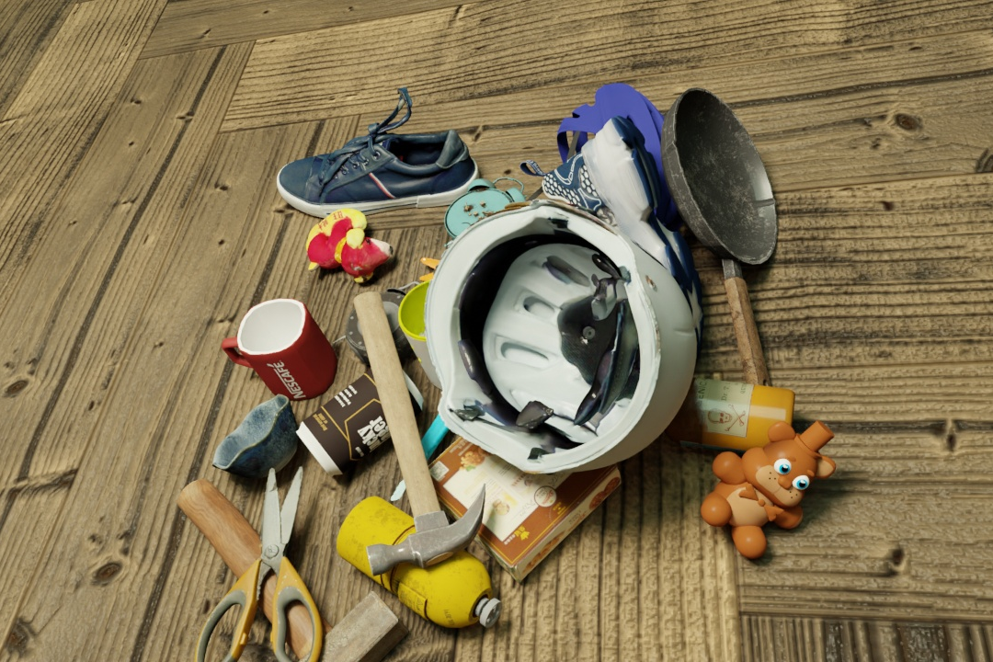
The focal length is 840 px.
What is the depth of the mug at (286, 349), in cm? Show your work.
Edges: (246, 313), (331, 385)
Actual span across the line of sight ≈ 13.0 cm
Span in pixels = sqrt((331 - 246)^2 + (385 - 313)^2) = 111 px
Depth = focal length * actual span / span in pixels = 840 * 13.0 / 111 = 98.4 cm
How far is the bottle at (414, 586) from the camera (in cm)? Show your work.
Edges: (343, 520), (497, 617)
Actual span across the line of sight ≈ 17.1 cm
Span in pixels = sqrt((497 - 343)^2 + (617 - 520)^2) = 182 px
Depth = focal length * actual span / span in pixels = 840 * 17.1 / 182 = 78.9 cm
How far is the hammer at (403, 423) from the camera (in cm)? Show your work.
Edges: (371, 291), (385, 573)
Actual span across the line of sight ≈ 28.5 cm
Span in pixels = sqrt((385 - 371)^2 + (573 - 291)^2) = 282 px
Depth = focal length * actual span / span in pixels = 840 * 28.5 / 282 = 84.9 cm
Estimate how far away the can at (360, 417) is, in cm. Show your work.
Edges: (312, 455), (409, 378)
Actual span across the line of sight ≈ 13.5 cm
Span in pixels = sqrt((409 - 312)^2 + (455 - 378)^2) = 124 px
Depth = focal length * actual span / span in pixels = 840 * 13.5 / 124 = 91.5 cm
